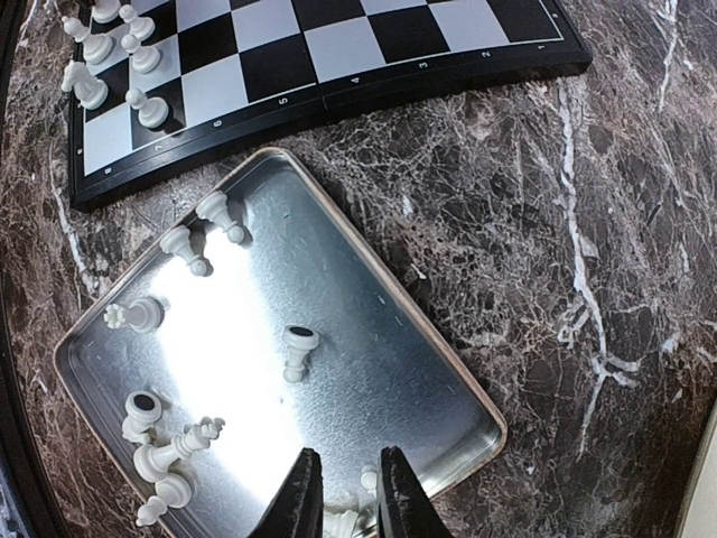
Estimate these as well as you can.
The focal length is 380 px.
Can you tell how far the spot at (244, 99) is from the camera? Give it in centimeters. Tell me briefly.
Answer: 15.9 cm or so.
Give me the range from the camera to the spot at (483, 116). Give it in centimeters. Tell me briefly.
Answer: It's 16.7 cm away.
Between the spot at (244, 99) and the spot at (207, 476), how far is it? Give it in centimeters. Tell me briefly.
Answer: Roughly 18.1 cm in a straight line.
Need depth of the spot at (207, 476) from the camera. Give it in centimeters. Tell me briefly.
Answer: Approximately 16.3 cm.
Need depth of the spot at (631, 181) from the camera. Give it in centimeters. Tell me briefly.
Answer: About 15.8 cm.
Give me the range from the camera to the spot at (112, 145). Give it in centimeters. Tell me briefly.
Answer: Depth: 16.4 cm.
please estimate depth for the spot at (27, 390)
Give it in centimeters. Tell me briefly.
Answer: About 17.6 cm from the camera.
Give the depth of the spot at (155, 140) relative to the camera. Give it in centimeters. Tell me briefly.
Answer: Approximately 16.2 cm.
